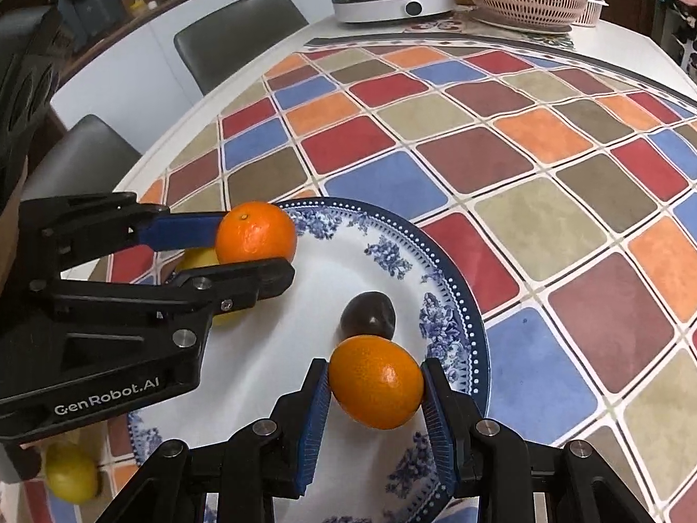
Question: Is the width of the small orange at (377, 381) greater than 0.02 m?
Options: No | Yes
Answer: Yes

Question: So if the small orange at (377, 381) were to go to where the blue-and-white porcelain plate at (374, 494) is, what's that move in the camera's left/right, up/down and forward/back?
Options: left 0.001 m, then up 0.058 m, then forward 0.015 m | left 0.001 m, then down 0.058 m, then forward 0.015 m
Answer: left 0.001 m, then down 0.058 m, then forward 0.015 m

